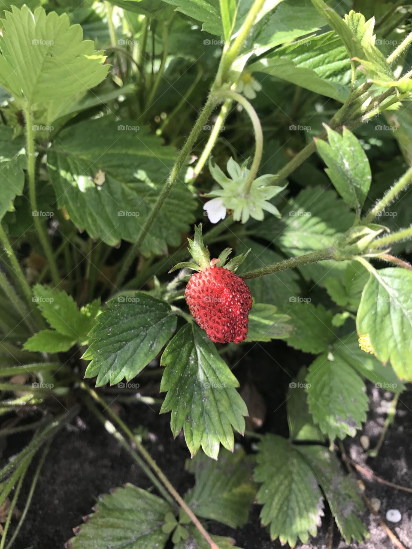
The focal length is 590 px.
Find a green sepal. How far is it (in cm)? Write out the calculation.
Location: (199, 248)
Edge pixels: (194, 225), (203, 269)
Apparent size = √((203 - 194)² + (269 - 225)²) = 45 px
Physical size ≈ 1.0 cm
Distance = focal length × physical size / apparent size = 590 × 1.0 / 45 = 13.1 cm
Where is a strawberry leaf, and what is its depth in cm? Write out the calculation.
Location: (201, 392)
Edge pixels: (182, 327), (216, 457)
Apparent size = √((216 - 182)² + (457 - 327)²) = 134 px
Physical size ≈ 3.3 cm
Distance = focal length × physical size / apparent size = 590 × 3.3 / 134 = 14.5 cm
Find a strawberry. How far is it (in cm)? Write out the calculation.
Location: (216, 293)
Edge pixels: (194, 227), (235, 342)
Apparent size = √((235 - 194)² + (342 - 227)²) = 122 px
Physical size ≈ 2.7 cm
Distance = focal length × physical size / apparent size = 590 × 2.7 / 122 = 13.1 cm
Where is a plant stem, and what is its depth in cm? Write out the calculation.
Location: (34, 199)
Edge pixels: (27, 106), (55, 284)
Apparent size = √((55 - 27)² + (284 - 106)²) = 180 px
Physical size ≈ 4.9 cm
Distance = focal length × physical size / apparent size = 590 × 4.9 / 180 = 16.1 cm
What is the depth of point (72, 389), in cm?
19.5
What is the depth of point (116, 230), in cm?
16.9
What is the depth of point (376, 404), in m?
0.214
